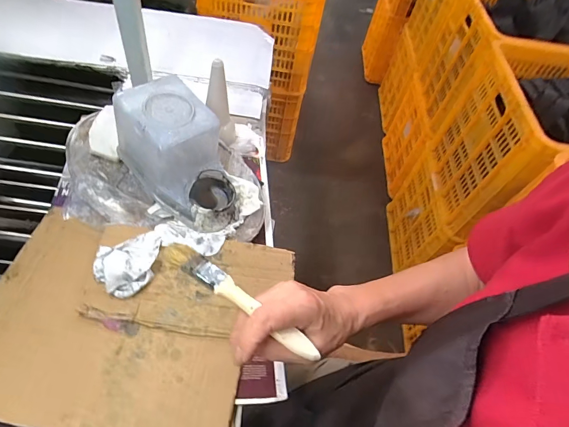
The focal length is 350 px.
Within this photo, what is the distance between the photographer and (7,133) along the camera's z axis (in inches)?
25.10

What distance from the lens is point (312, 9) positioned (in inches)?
42.75

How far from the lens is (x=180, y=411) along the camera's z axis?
0.366m

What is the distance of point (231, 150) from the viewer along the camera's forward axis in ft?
1.878

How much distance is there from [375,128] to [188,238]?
1.493 meters

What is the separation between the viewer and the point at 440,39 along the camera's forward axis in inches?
51.69

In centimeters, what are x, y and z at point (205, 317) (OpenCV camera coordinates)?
(-9.7, 12.6, 42.5)

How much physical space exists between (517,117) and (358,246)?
74.4 centimetres

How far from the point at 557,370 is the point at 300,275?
1184 mm

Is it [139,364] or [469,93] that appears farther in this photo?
[469,93]

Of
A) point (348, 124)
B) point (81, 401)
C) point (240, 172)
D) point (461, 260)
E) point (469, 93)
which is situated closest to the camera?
point (81, 401)

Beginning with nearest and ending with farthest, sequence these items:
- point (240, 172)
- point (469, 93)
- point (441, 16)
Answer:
1. point (240, 172)
2. point (469, 93)
3. point (441, 16)

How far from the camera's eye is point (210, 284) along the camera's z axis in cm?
29.7

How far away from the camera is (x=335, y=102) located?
169.8 centimetres

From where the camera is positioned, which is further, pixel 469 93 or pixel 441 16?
pixel 441 16

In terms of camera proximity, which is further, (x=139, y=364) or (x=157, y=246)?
(x=157, y=246)

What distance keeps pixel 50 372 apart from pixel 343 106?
5.325ft

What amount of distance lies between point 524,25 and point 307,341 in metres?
1.264

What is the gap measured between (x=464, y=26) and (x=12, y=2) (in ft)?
4.076

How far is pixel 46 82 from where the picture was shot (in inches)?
28.26

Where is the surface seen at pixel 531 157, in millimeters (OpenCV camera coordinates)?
(517, -117, 798)

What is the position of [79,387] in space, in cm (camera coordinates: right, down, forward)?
(-22.0, 18.5, 36.1)

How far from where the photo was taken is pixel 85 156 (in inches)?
20.45
